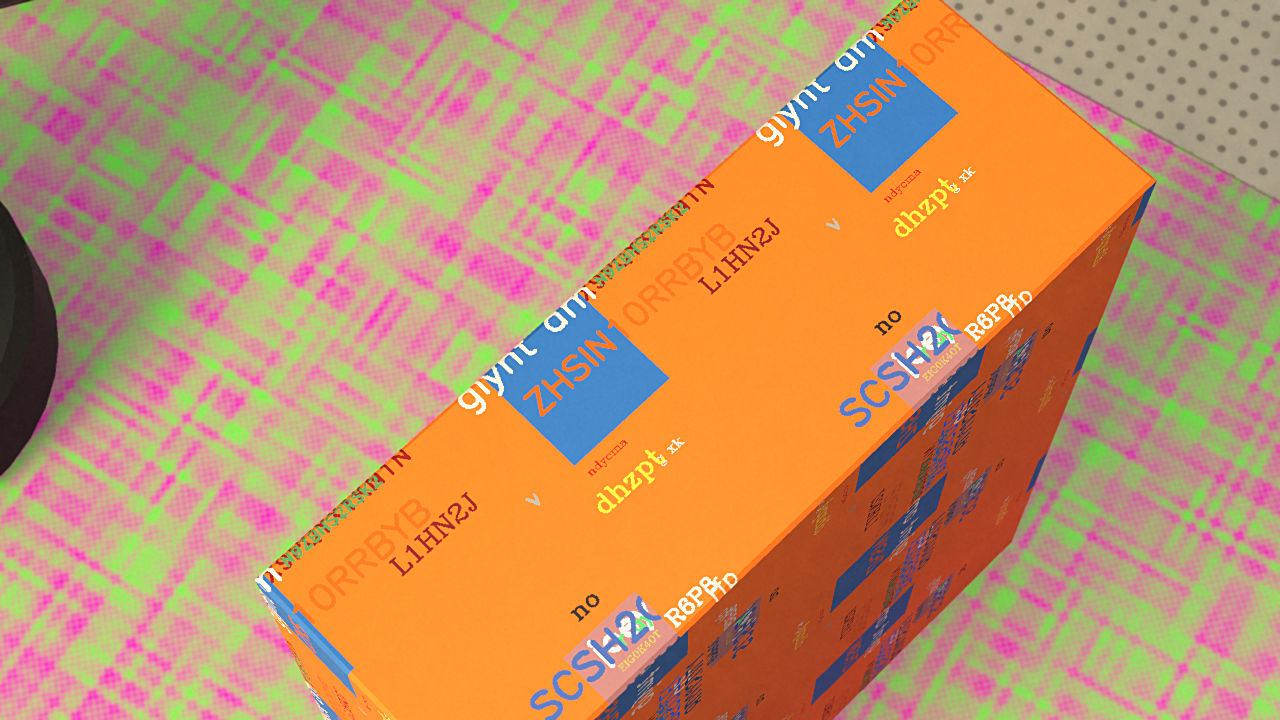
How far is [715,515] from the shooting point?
16.89 inches

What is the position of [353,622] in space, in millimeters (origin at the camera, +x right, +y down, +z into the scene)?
(-48, 44, 422)

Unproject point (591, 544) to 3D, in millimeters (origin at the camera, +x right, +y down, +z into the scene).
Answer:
(-8, 31, 427)

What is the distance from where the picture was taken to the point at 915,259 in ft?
1.467

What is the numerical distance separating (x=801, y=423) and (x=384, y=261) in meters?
0.263

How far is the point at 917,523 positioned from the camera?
1.701 feet

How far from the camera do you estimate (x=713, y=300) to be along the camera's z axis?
17.50 inches

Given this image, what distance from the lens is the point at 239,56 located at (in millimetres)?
702

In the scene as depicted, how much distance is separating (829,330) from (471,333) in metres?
0.240

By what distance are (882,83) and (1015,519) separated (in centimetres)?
19.0

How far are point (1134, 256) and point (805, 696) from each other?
0.583 ft

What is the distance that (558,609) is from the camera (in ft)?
1.388

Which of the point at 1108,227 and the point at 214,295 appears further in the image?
the point at 214,295

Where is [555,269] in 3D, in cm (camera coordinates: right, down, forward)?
(-2.3, -2.4, 67.6)

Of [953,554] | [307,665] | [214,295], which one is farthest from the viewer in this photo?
[214,295]

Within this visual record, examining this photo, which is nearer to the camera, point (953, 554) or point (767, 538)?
point (767, 538)

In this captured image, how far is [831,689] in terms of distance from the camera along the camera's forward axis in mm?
590

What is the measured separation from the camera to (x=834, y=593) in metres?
0.503

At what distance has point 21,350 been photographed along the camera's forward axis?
2.079 feet

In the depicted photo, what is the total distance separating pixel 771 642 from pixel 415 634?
0.093 m

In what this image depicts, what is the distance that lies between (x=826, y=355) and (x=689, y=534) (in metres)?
0.041

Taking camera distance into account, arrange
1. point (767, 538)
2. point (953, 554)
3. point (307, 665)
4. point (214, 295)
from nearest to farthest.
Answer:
point (767, 538) < point (307, 665) < point (953, 554) < point (214, 295)

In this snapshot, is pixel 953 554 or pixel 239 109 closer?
pixel 953 554
